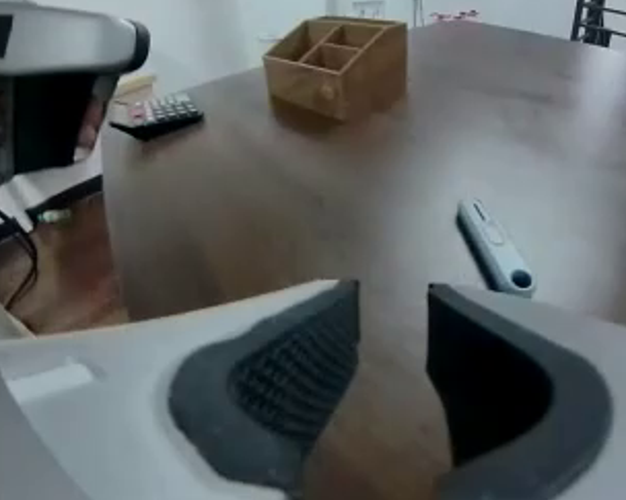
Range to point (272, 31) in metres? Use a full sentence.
The camera sees point (272, 31) at a depth of 1.43 m.
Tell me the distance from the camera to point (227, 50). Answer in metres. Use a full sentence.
The camera depth at point (227, 50) is 1.59 m.
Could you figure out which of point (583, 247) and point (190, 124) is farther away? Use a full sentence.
When point (583, 247) and point (190, 124) are compared by camera distance, the farther is point (190, 124).
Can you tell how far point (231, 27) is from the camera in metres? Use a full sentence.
Point (231, 27) sits 1.50 m from the camera.
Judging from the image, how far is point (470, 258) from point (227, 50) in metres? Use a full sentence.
Point (470, 258) and point (227, 50) sit about 1.90 m from each other.
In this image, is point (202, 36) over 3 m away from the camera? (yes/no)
no
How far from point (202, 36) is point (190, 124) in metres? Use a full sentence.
The real-world distance between point (190, 124) and point (202, 36) is approximately 1.48 m.
